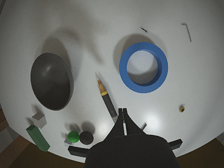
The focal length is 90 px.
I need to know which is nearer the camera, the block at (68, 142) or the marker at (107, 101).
The marker.
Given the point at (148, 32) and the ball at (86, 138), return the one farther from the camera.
The ball at (86, 138).
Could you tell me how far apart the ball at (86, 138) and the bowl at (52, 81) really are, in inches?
7.0 inches.
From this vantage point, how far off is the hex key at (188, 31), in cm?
16.1 centimetres.
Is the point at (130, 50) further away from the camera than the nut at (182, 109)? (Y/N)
N.
